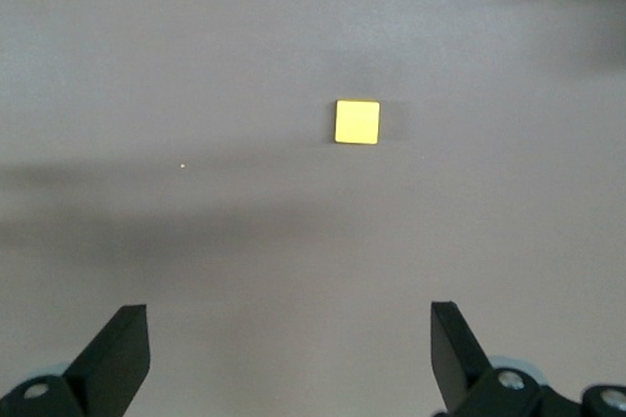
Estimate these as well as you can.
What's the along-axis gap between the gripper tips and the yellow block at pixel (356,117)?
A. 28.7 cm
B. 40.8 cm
B
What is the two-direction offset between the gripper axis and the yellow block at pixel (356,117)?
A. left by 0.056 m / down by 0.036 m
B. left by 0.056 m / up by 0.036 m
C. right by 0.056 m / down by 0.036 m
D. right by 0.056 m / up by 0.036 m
D
